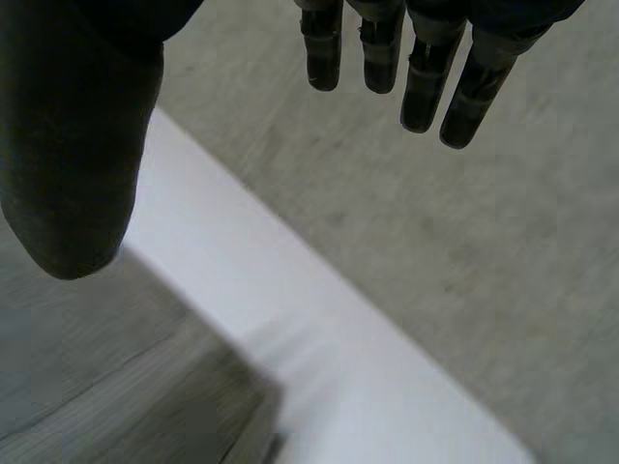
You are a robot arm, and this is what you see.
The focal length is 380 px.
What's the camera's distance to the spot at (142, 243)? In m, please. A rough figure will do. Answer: The depth of the spot at (142, 243) is 0.39 metres.
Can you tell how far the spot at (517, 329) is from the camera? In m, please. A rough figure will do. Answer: Looking through the camera, the spot at (517, 329) is about 0.54 metres away.
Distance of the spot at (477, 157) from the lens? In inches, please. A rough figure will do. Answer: The spot at (477, 157) appears at a camera distance of 21 inches.
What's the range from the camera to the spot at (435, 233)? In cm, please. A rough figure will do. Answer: From where the picture was taken, the spot at (435, 233) is about 57 centimetres away.
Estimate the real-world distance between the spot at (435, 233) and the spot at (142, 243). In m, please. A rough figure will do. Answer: Taking depth into account, the spot at (435, 233) and the spot at (142, 243) are 0.41 metres apart.
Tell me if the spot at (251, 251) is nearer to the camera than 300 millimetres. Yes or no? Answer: No
